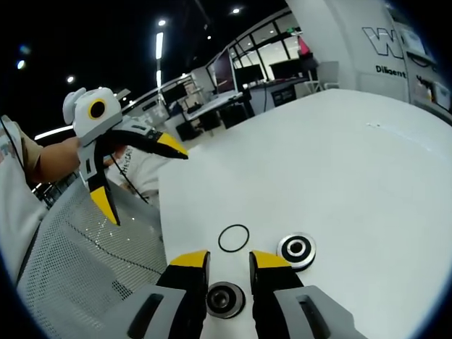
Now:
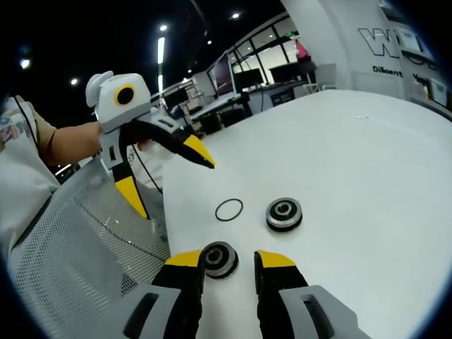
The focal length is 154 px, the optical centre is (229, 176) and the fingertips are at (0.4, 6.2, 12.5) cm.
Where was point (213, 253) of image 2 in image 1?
[218, 297]
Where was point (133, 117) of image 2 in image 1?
[107, 128]
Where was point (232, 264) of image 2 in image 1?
[240, 307]
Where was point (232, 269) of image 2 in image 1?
[239, 311]
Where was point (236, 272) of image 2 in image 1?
[243, 311]
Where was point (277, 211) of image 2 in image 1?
[290, 250]
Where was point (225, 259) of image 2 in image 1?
[232, 303]
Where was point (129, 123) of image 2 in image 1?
[104, 134]
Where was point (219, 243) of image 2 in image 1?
[224, 284]
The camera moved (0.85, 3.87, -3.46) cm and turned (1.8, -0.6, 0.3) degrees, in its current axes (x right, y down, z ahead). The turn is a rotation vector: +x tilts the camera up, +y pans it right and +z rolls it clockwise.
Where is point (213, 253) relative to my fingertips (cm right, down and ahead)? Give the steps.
In image 1: (218, 297)
Lens distortion: too large to triangulate
Estimated depth ~ 14.7 cm
Right of the camera ~ -1.8 cm
Down from the camera ~ 8.2 cm
Offset = (right, down, depth) - fingertips = (-1.8, 8.2, 14.7) - (0.4, 6.2, 12.5) = (-2.2, 2.0, 2.2) cm
Would closing now pinch that exact spot? no
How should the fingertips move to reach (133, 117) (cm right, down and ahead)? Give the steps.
In image 1: (107, 128)
Lens distortion: too large to triangulate
Estimated depth ~ 16.7 cm
Right of the camera ~ -13.0 cm
Down from the camera ~ -8.0 cm
Offset = (right, down, depth) - fingertips = (-13.0, -8.0, 16.7) - (0.4, 6.2, 12.5) = (-13.4, -14.2, 4.2) cm
Would closing now pinch that exact spot? no
